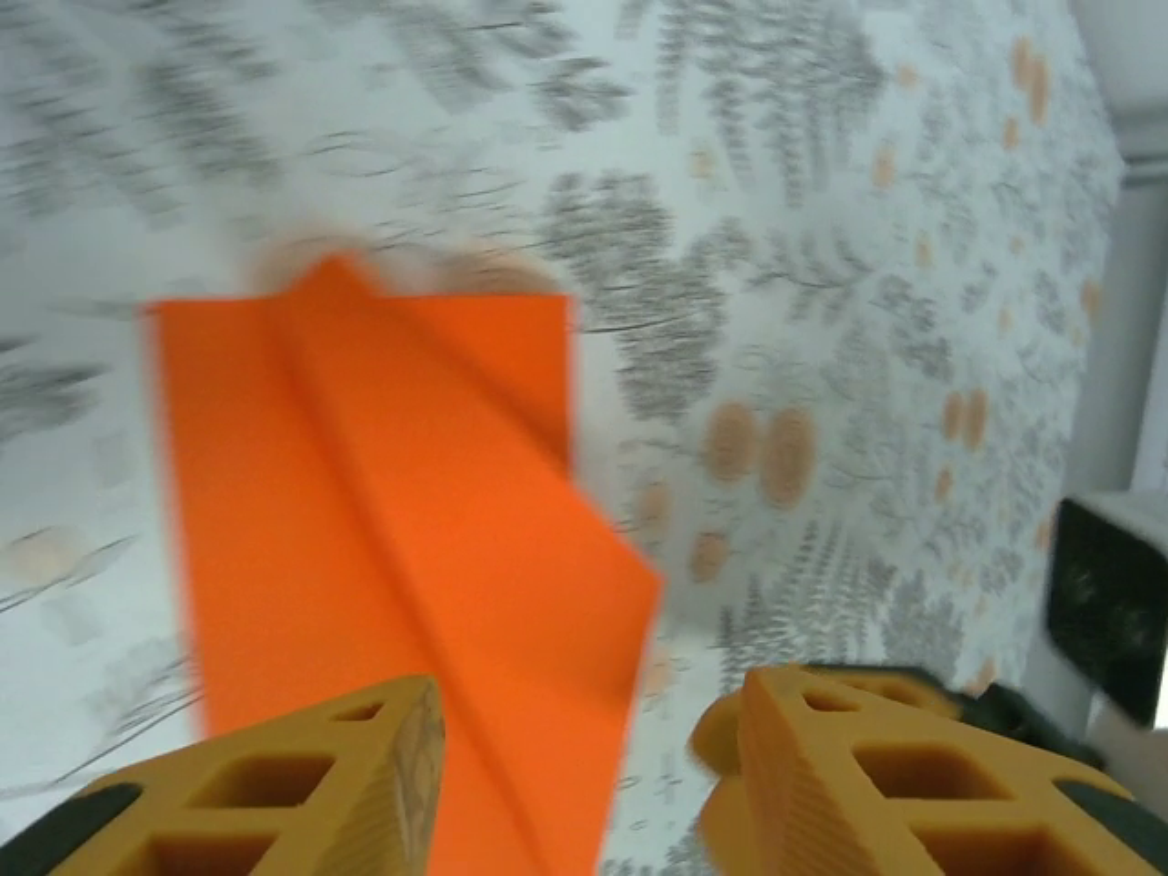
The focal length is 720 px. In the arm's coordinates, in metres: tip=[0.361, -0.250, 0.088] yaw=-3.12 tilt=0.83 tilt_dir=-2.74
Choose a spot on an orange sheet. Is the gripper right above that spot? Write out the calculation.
Orange sheet: at (384, 515)
Spot straight below the gripper: (326, 572)
Gap right in the picture ≈ 0.010 m
Gap up in the picture ≈ 0.010 m
Picture right, in the arm's axes = (cos(yaw), sin(yaw)) = (cos(-3.12), sin(-3.12)) = (-1.000, -0.022)
Picture up, in the arm's axes = (-sin(yaw), cos(yaw)) = (0.022, -1.000)
Move = gap right · picture right + gap up · picture up = 0.010 · (-1.000, -0.022) + 0.010 · (0.022, -1.000) = (-0.010, -0.010) m
Goal = tip + move = (0.361, -0.250) + (-0.010, -0.010) = (0.351, -0.260) m
Length of the move = √((-0.010)² + (-0.010)²) = 0.014 m
Lined up (within 0.02 m)? 0.014 < 0.02, so yes
